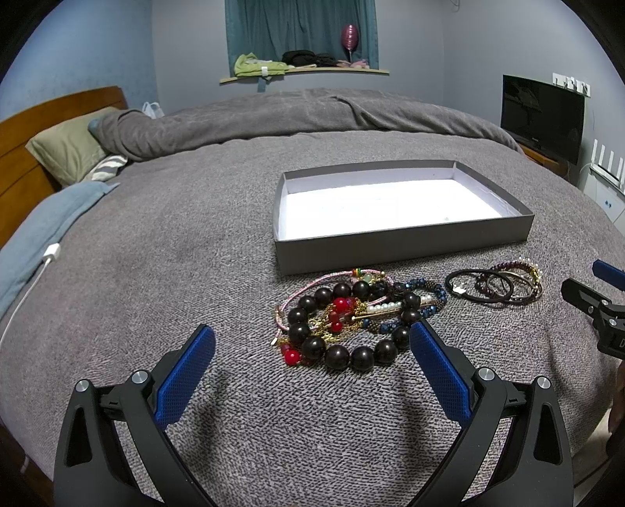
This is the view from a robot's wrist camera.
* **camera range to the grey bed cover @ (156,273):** 22.4 cm.
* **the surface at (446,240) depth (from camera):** 19.3 cm.
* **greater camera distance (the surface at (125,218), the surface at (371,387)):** The surface at (125,218).
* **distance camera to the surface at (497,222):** 18.5 cm.
